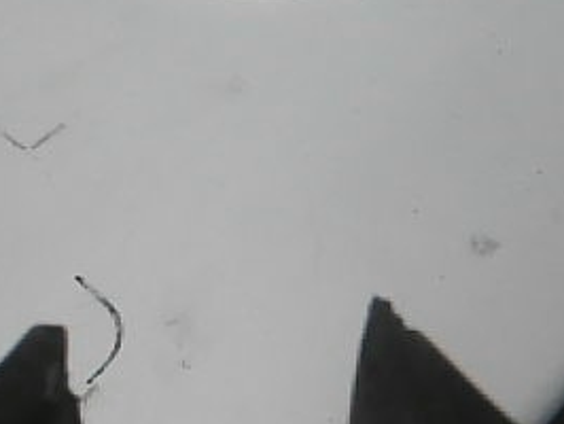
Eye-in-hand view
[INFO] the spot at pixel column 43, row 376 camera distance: 10.4 centimeters
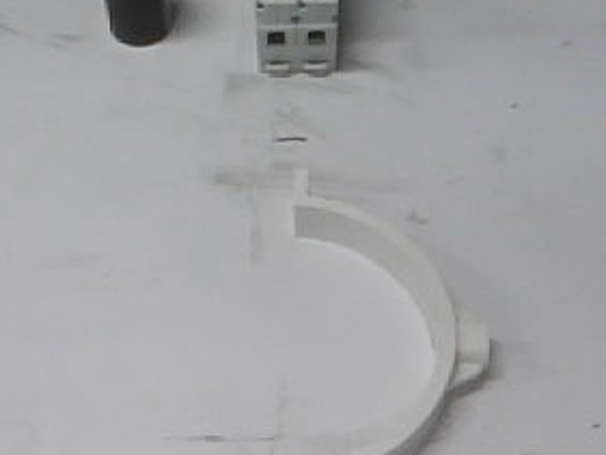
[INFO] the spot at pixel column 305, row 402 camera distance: 38.7 centimeters
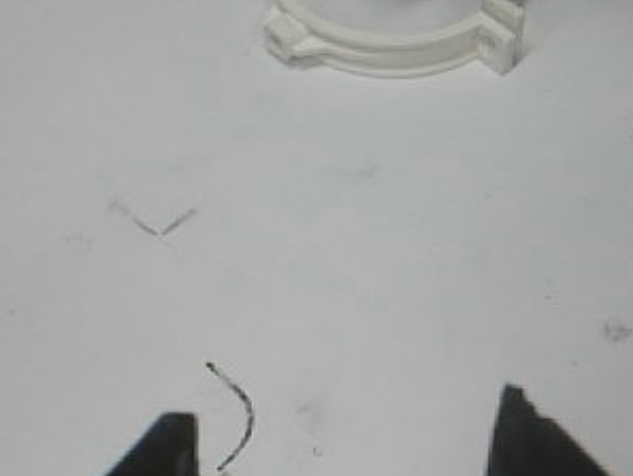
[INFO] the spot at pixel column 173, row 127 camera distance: 44.7 centimeters
